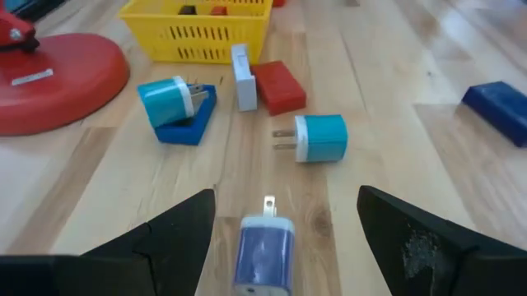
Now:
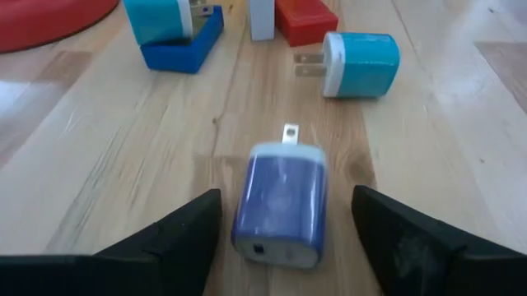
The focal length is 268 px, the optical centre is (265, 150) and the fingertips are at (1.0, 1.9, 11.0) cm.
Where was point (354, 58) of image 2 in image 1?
[315, 138]
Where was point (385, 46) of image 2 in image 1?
[337, 126]
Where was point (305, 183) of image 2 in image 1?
[278, 246]
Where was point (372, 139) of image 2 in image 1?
[332, 196]
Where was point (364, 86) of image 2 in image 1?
[325, 155]
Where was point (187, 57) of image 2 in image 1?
[190, 134]
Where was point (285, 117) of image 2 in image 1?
[267, 181]
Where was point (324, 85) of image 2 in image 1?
[295, 155]
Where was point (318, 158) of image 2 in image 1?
[287, 226]
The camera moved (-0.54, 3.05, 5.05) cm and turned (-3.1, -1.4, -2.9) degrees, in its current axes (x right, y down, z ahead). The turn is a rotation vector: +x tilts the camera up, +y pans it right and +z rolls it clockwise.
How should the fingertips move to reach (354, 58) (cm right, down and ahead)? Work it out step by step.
Match in image 1: (315, 138)
Lens distortion: small
With the camera's turn undone = (315, 138) rotated by (3.1, 1.4, 2.9) degrees = (323, 126)
Parallax in y = 126 - 58 = 68 px
Pixels from centre = 126 - 150 = -24 px
Depth = (focal length * move down - pixels from centre * move ahead) / parallax = (268 * 3.05 - (-24) * 5.05) / 68 = (817.4 - (-121.2)) / 68 = 938.6 / 68 = 13.8 cm
Right of the camera = (x - centre x) * depth / focal length = (354 - 265) * 13.8 / 268 = 4.6 cm
Down from the camera = (y - centre y) * depth / focal length = (58 - 150) * 13.8 / 268 = -4.7 cm
From the fingertips = (right, down, depth) - fingertips = (4.6, -4.7, 13.8) - (1.0, 1.9, 11.0) = (3.6, -6.6, 2.8) cm
Would closing now pinch that exact spot? no
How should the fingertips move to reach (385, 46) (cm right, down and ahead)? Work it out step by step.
Match in image 1: (337, 126)
Lens distortion: small
With the camera's turn undone = (337, 126) rotated by (3.1, 1.4, 2.9) degrees = (346, 115)
Parallax in y = 115 - 46 = 69 px
Pixels from centre = 115 - 150 = -35 px
Depth = (focal length * move down - pixels from centre * move ahead) / parallax = (268 * 3.05 - (-35) * 5.05) / 69 = (817.4 - (-176.75)) / 69 = 994.15 / 69 = 14.4 cm
Right of the camera ~ 6.6 cm
Down from the camera ~ -5.7 cm
From the fingertips = (right, down, depth) - fingertips = (6.6, -5.7, 14.4) - (1.0, 1.9, 11.0) = (5.6, -7.6, 3.4) cm
Would closing now pinch that exact spot? no
